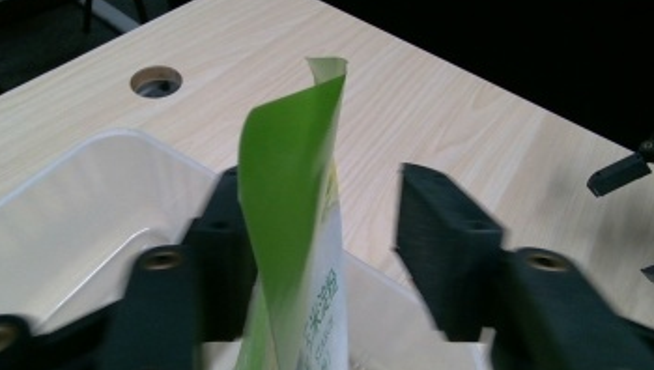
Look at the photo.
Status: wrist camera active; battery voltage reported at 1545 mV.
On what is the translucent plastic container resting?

On the wooden table

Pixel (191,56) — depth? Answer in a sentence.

The photo places pixel (191,56) at a depth of 428mm.

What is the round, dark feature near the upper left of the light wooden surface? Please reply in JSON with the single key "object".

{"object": "hole"}

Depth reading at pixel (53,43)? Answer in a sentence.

The estimated depth of pixel (53,43) from the camera is 1393mm.

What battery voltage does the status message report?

The reported battery voltage is 1545 mV.

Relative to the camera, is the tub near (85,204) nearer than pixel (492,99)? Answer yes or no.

yes

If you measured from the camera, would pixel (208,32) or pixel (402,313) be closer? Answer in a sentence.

Of pixel (208,32) and pixel (402,313), nearest the camera position is pixel (402,313).

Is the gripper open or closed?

It is open

